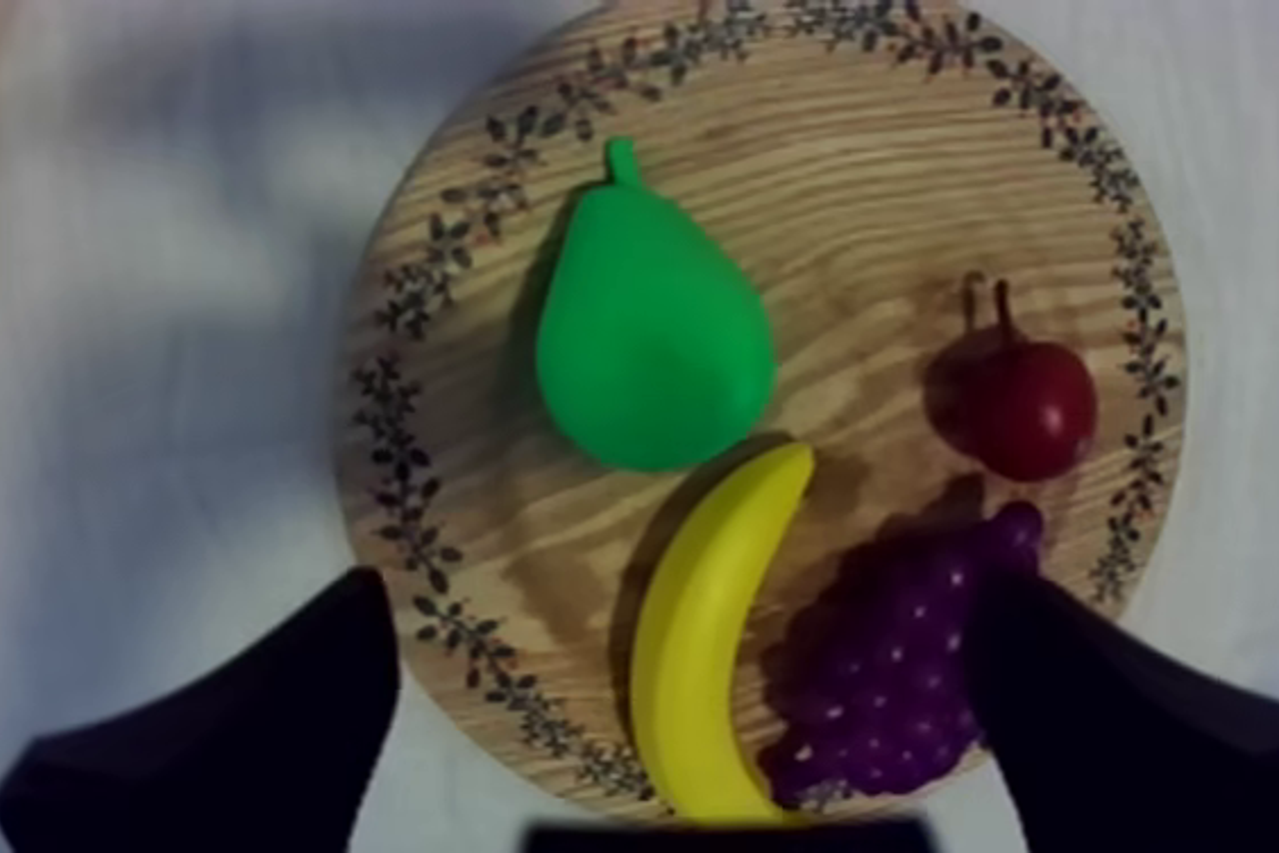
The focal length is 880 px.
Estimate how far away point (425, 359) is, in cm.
27.6
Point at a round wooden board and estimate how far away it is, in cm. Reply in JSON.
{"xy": [871, 144], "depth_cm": 29.1}
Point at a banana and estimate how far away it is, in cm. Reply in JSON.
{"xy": [724, 545], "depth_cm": 28.4}
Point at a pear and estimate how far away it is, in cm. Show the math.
Position in the image: (654, 339)
Edges: (563, 249), (733, 444)
Apparent size = √((733 − 563)² + (444 − 249)²) = 259 px
Actual size ≈ 7.6 cm
Depth = focal length × actual size / apparent size = 880 × 7.6 / 259 = 25.8 cm
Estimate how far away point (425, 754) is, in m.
0.315
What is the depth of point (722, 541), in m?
0.284
